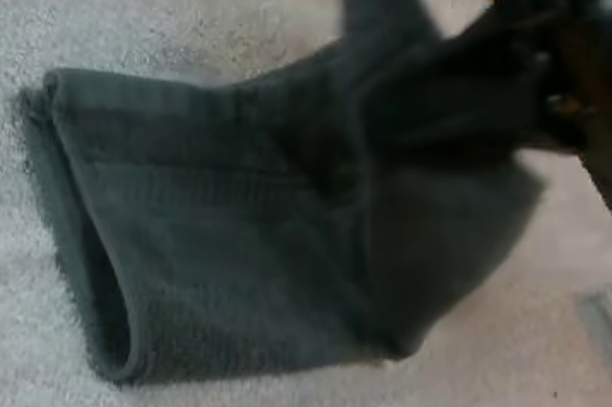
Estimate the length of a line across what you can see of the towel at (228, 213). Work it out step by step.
True size: about 14.7 cm
Edge pixels: (70, 285), (455, 111)
Size in pixels = sqrt((455 - 70)^2 + (285 - 111)^2) = 422 px
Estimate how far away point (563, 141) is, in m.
0.344
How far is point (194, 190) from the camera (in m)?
0.417
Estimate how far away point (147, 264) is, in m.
0.390
